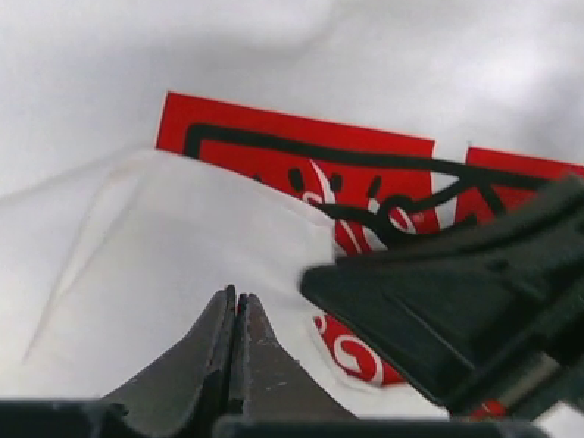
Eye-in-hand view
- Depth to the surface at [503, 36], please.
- 28.5 centimeters.
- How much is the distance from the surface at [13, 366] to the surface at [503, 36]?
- 26.9 centimeters.
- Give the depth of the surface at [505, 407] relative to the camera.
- 22.6 centimeters.
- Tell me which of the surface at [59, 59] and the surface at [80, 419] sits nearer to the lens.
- The surface at [80, 419].
